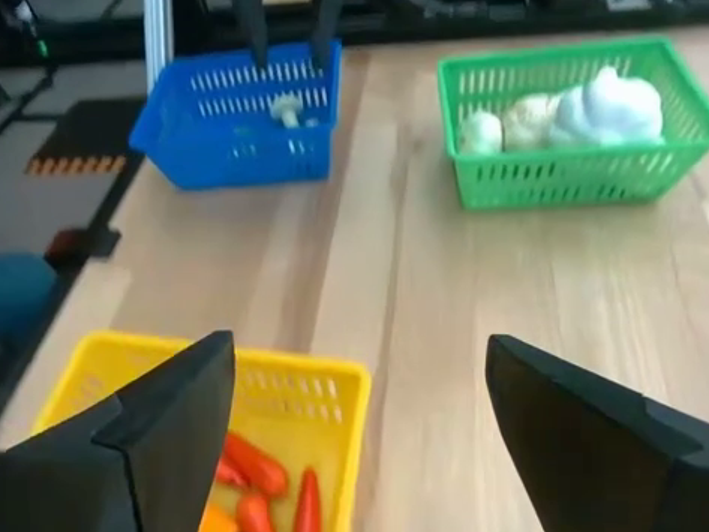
Prompt: From this vantage point, how far off is the surface at (140,165)? I need it in centimeters.
Response: 41.4 centimeters.

Prompt: From this vantage point, how far off is the surface at (218,189)? I need it in centimeters.
Response: 38.3 centimeters.

Prompt: From this vantage point, how far off is the surface at (532,289)? I need it in centimeters.
Response: 29.8 centimeters.

Prompt: From this vantage point, how far off is the surface at (27,170)? I need it in centimeters.
Response: 184.1 centimeters.

Prompt: From this vantage point, how far off is the surface at (30,426)? I need it in centimeters.
Response: 27.3 centimeters.

Prompt: From this vantage point, how far off is the surface at (96,165)? I need it in centimeters.
Response: 180.6 centimeters.

Prompt: What's the 3D distance the surface at (96,165) to the surface at (27,170)? I need it in centimeters.
Response: 31.2 centimeters.

Prompt: The surface at (586,492) closer than 5 centimeters to the lens?
Response: No.

